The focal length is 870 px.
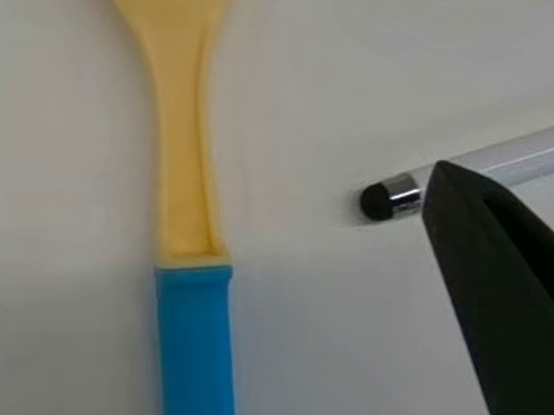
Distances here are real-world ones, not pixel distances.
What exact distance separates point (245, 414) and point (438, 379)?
42 mm

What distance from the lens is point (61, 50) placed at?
17.9 cm

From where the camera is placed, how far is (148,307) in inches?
7.07

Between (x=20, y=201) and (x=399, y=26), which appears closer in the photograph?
(x=20, y=201)

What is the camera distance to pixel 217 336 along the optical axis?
0.17m

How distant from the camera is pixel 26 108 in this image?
176 mm

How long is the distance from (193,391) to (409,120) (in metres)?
0.07

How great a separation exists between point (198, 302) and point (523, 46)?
0.303ft

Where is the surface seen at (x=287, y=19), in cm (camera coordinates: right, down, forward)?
(0.1, -4.0, 19.1)

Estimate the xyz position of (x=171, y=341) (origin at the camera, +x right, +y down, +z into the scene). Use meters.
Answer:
(-0.021, 0.026, 0.169)

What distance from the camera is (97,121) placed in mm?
180

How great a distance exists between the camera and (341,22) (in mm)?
194

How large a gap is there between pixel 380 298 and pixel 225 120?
0.05 meters

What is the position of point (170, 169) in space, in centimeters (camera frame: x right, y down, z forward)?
(-2.2, -0.8, 17.9)

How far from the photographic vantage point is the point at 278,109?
18.9 cm

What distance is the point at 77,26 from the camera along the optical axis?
0.591 ft

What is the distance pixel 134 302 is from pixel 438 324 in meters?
0.07

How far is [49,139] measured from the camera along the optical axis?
17.7 cm
